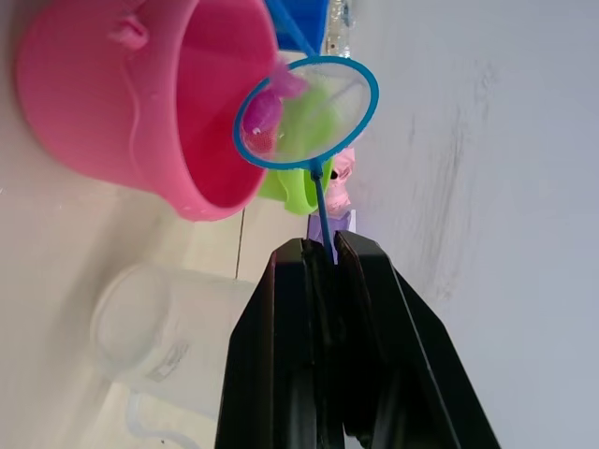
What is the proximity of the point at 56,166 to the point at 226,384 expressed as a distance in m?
0.15

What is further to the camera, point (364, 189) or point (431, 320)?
point (364, 189)

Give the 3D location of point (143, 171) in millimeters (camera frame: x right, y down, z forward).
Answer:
(-59, -19, 137)

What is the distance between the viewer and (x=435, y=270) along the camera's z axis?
2.459 ft

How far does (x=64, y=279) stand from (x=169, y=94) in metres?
0.12

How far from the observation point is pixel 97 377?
20.7 cm

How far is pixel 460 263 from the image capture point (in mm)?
733

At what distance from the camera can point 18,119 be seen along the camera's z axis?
0.460ft

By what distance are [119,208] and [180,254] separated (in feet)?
0.23

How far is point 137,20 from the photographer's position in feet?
0.37

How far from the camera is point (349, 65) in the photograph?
7.18 inches

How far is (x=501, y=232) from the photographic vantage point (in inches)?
27.68

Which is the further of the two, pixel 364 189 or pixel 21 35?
pixel 364 189

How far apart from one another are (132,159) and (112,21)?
45mm

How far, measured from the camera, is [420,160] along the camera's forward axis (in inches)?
28.63

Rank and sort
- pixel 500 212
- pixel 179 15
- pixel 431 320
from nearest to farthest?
pixel 431 320, pixel 179 15, pixel 500 212

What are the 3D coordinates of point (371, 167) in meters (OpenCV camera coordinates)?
(0.147, -0.111, 0.755)
